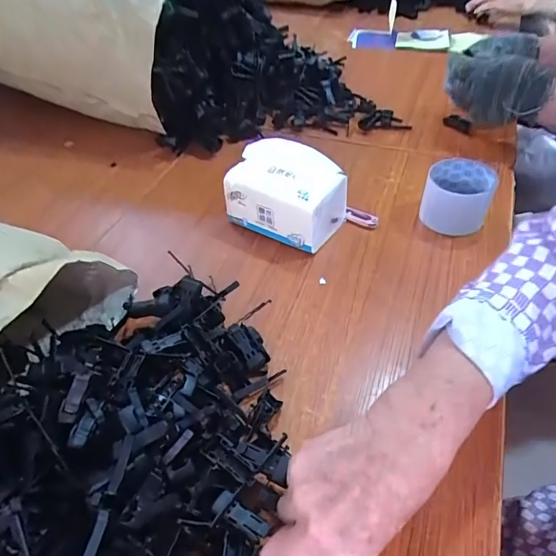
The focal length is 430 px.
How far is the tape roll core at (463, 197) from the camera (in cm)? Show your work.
Edges: (466, 158), (447, 236)
Actual size ≈ 10.5 cm
Apparent size = √((466 - 447)² + (236 - 158)²) = 80 px
Depth = focal length · actual size / apparent size = 430 · 10.5 / 80 = 56.4 cm
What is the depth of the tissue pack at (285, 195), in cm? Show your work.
Edges: (227, 171), (344, 218)
Actual size ≈ 16.2 cm
Apparent size = √((344 - 227)² + (218 - 171)²) = 126 px
Depth = focal length · actual size / apparent size = 430 · 16.2 / 126 = 55.3 cm
